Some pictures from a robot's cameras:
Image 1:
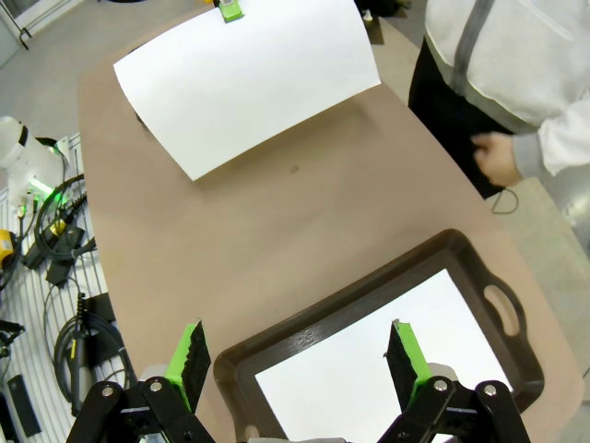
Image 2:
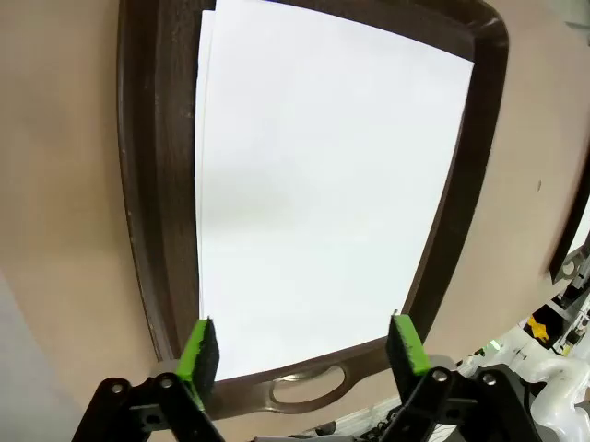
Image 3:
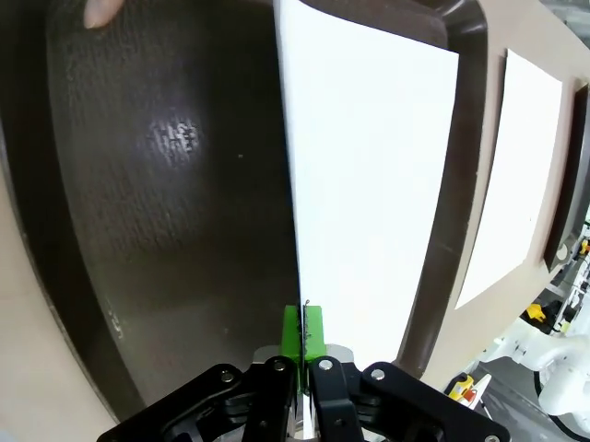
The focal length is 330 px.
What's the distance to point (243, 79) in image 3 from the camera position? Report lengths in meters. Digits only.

0.148

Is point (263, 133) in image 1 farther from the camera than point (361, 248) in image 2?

Yes.

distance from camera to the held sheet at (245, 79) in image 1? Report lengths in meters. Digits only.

0.368

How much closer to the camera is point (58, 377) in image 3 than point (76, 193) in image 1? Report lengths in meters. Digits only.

0.562

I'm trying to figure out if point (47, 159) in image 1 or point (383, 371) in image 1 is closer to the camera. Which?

point (383, 371) in image 1

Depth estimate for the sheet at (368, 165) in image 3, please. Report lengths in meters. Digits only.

0.204

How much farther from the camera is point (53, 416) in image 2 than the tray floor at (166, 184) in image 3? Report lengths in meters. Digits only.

0.095

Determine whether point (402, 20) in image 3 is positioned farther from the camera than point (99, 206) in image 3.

Yes.

